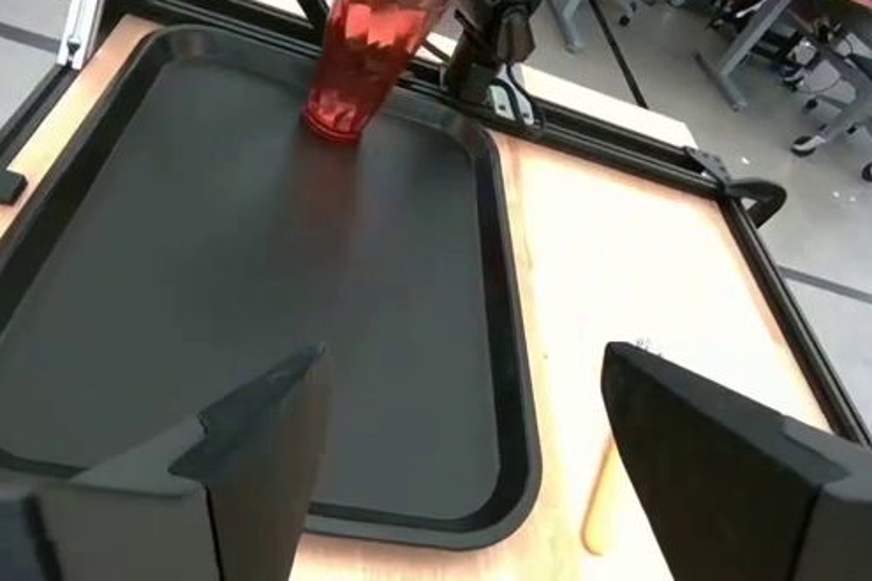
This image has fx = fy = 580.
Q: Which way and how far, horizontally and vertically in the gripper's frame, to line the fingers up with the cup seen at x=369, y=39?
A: 1.7 in to the left, 2.6 in up
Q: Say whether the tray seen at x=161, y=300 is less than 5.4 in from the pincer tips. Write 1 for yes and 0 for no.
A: 0
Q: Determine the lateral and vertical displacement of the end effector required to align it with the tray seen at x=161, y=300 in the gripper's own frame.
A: 6.8 in to the left, 3.8 in down
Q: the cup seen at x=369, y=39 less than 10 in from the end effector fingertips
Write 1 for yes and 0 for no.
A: 0
